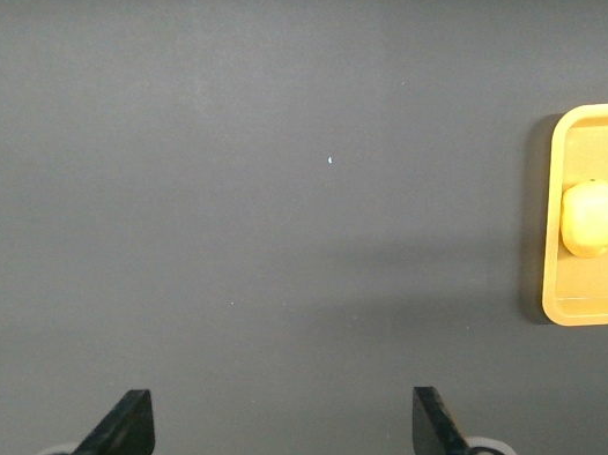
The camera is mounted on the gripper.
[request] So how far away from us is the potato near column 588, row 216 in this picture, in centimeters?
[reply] approximately 49.7 centimeters
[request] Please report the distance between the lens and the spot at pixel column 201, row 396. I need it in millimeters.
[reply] approximately 611 millimeters
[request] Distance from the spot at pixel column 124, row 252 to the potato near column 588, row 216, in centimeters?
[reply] approximately 55.8 centimeters
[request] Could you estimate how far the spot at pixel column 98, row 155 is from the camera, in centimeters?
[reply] approximately 55.3 centimeters
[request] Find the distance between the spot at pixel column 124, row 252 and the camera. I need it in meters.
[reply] approximately 0.575 meters
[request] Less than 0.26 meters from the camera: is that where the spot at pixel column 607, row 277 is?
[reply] no
